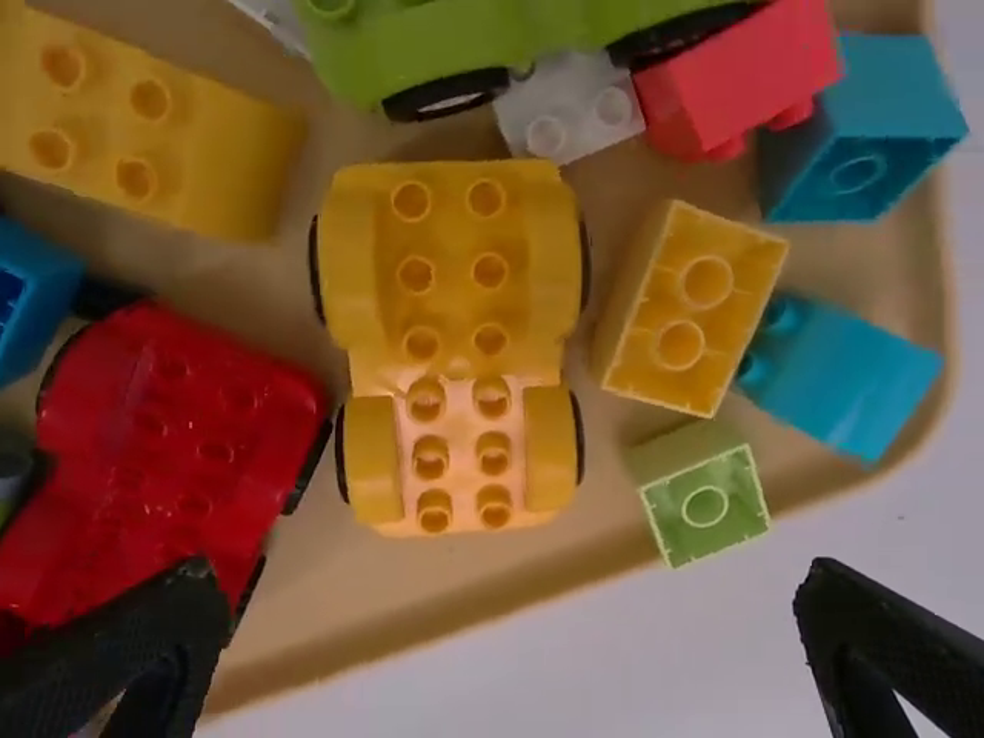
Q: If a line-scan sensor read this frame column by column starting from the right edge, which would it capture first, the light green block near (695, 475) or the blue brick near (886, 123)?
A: the blue brick
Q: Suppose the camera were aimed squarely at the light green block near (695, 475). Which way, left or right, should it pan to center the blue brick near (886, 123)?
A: right
